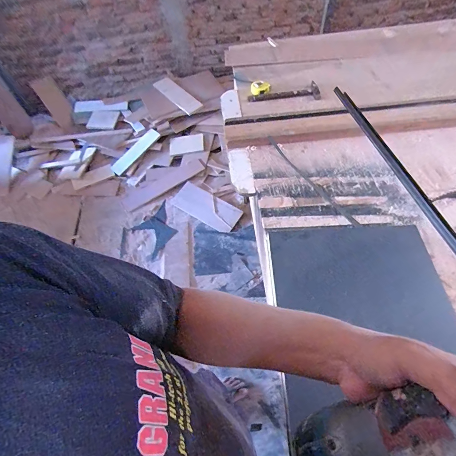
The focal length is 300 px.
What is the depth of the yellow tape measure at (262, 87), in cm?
120.2
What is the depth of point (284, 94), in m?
1.17
